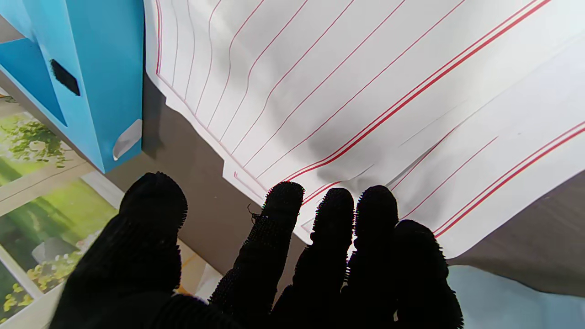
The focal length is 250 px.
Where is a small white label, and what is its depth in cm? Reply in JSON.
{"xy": [127, 138], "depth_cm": 29.7}
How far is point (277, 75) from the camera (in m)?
0.158
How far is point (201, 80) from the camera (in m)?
0.200
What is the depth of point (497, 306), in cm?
15.6
